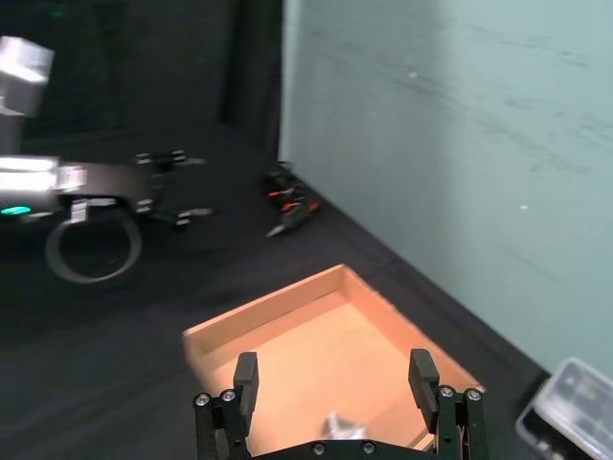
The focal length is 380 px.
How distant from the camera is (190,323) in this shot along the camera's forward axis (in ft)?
1.34

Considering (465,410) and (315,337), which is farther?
(315,337)

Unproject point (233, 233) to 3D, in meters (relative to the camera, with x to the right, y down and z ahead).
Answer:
(-0.105, 0.004, 0.547)

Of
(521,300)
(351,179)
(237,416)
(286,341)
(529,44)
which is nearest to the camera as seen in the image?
(237,416)

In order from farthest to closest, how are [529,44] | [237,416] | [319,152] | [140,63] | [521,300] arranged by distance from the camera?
[319,152]
[140,63]
[521,300]
[529,44]
[237,416]

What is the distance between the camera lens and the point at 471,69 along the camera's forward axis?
2.214 feet

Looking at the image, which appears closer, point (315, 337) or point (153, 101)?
point (315, 337)

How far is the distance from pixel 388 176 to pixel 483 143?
0.25 metres

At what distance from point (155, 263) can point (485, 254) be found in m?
0.61

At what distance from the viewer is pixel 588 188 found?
57.3 centimetres

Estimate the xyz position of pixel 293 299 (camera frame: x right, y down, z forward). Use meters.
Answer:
(-0.014, 0.078, 0.431)

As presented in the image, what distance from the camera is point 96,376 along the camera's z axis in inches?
13.55

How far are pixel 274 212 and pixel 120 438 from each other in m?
0.38

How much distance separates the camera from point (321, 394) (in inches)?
14.27

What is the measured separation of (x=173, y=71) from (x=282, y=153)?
43.8 centimetres

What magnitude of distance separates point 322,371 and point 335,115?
767 mm

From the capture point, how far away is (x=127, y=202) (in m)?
0.39

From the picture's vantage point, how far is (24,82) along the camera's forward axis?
0.918 feet

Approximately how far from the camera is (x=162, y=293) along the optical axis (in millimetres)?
437

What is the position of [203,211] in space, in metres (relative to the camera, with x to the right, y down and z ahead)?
(-0.113, -0.022, 0.417)

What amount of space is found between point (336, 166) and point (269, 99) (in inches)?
10.69

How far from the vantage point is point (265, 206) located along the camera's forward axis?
61.6 cm
